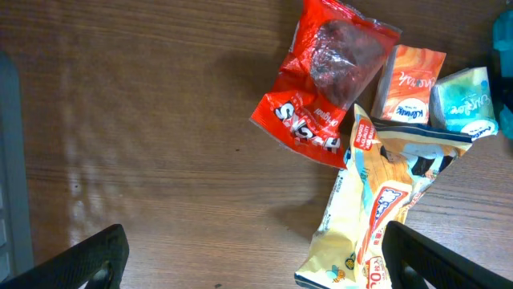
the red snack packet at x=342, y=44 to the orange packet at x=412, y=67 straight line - 7.6 centimetres.
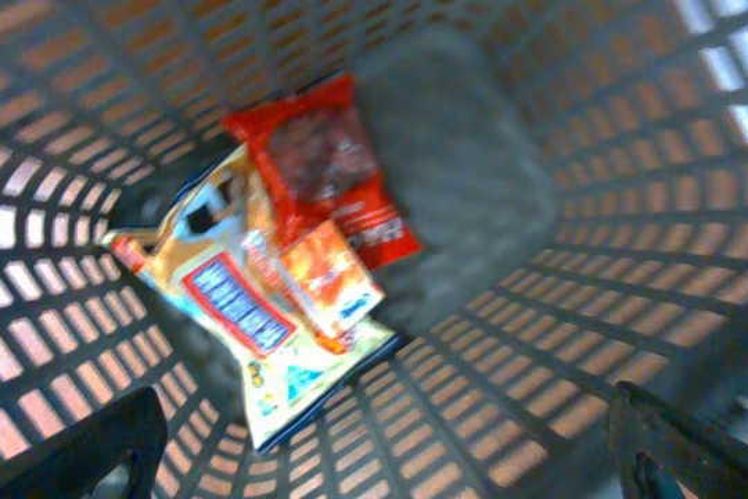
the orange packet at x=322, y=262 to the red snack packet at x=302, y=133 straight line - 10.3 centimetres.
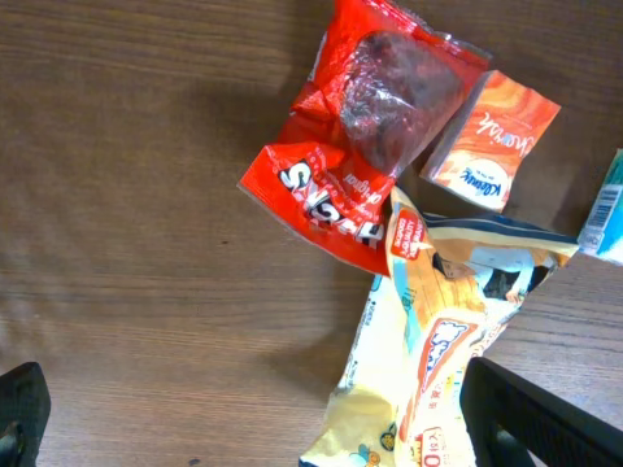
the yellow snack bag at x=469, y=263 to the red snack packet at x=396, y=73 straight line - 11.7 centimetres.
